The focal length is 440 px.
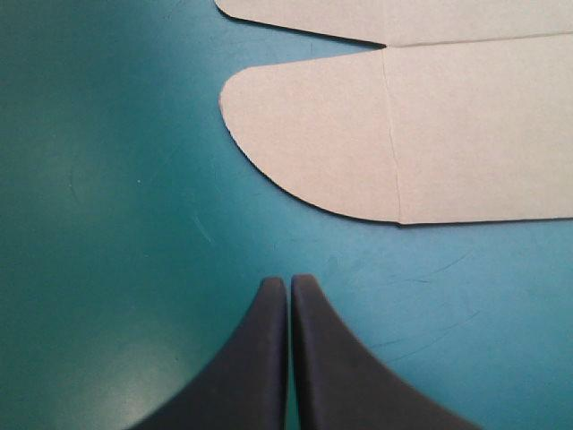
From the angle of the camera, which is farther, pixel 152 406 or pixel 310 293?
pixel 152 406

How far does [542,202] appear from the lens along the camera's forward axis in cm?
21.6

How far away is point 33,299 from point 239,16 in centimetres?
18.8

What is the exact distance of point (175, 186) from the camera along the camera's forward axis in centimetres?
23.3

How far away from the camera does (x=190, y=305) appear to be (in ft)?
0.71

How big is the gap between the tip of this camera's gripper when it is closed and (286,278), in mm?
96

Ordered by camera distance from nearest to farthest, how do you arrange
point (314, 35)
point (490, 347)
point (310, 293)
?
point (310, 293)
point (490, 347)
point (314, 35)

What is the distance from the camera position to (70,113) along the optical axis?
250mm

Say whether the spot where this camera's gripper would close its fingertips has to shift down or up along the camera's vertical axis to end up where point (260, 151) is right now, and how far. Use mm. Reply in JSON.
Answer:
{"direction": "up", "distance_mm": 53}

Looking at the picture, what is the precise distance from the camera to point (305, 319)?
9.2cm

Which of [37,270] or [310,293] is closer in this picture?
[310,293]

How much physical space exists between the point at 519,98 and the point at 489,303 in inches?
4.18

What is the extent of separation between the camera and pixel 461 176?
0.22 meters

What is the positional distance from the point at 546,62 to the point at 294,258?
16.8 centimetres

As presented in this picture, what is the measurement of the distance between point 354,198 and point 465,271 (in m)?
0.06

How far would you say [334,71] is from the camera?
24.4 centimetres

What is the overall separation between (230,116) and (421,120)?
0.332 ft

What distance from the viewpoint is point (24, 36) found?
26.7 centimetres

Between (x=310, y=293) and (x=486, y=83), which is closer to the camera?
(x=310, y=293)

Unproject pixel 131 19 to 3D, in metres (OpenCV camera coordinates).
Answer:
(-0.090, -0.103, 0.264)

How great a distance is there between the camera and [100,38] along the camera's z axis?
10.31 inches

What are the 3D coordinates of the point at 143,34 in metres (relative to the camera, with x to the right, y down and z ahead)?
(-0.081, -0.093, 0.260)

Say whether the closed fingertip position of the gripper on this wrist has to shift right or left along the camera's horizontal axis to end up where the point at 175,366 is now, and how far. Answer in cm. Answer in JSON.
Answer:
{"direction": "left", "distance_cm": 5.2}

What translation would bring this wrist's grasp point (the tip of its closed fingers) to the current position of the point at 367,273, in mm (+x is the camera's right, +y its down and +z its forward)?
(39, 7, 93)

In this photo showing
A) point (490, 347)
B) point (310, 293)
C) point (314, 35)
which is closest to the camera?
point (310, 293)

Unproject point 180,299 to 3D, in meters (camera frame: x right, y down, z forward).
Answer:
(-0.050, 0.052, 0.217)

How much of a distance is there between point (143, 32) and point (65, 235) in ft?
0.41
